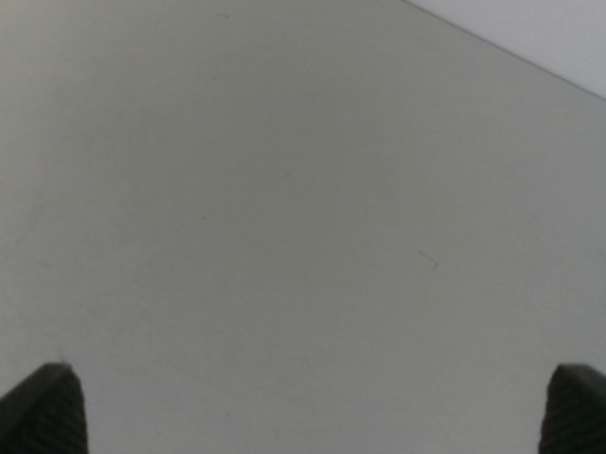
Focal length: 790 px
Depth check: which is nearer the camera, pixel <137, 61> or pixel <21, 320>? Pixel <21, 320>
In this picture, how far from the camera is pixel <496, 442>? Around 43 cm
More than 30 cm between the camera and pixel <367, 344>? Yes or no? Yes
Q: distance between pixel <21, 320> and pixel <388, 170>? Around 26 cm
Measure how far pixel <367, 344> and pixel <496, 442> are from each other. Around 9 cm
please estimate depth for pixel <388, 170> Around 55 cm
